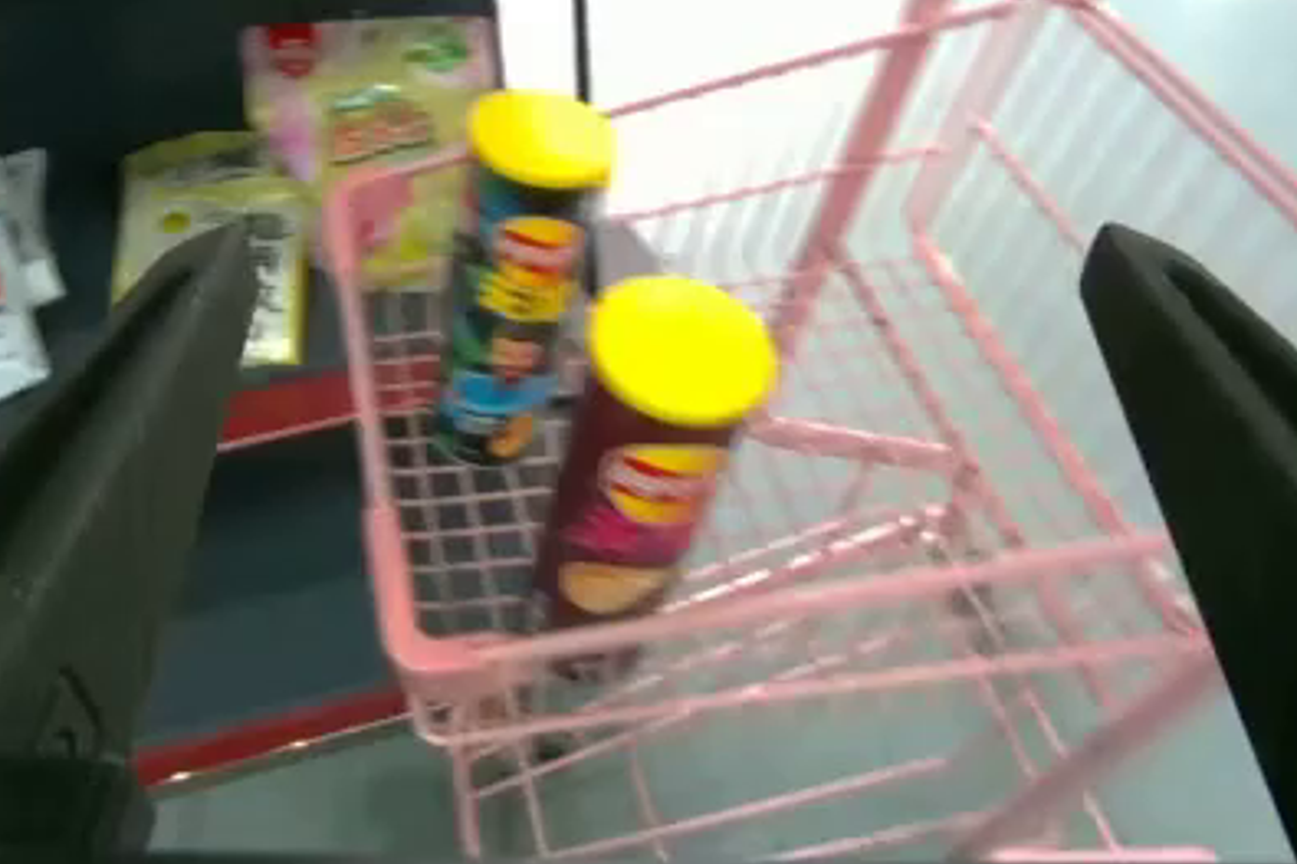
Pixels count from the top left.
- width of the multicoloured can at (536, 133): 6 centimeters
